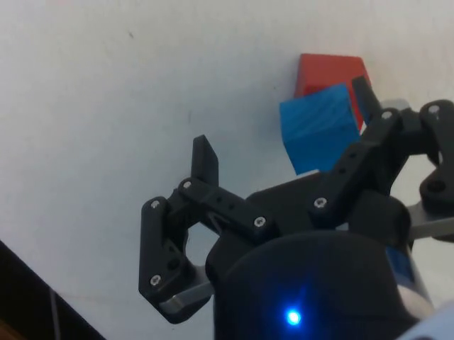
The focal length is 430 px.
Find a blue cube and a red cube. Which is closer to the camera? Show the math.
Blue cube: pixel (319, 127), depth ~ 27.5 cm
Red cube: pixel (320, 71), depth ~ 32.4 cm
Depths: 27.5 < 32.4
Answer: blue cube
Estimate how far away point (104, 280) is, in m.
0.58
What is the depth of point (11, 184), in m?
0.47
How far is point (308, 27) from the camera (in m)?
0.33
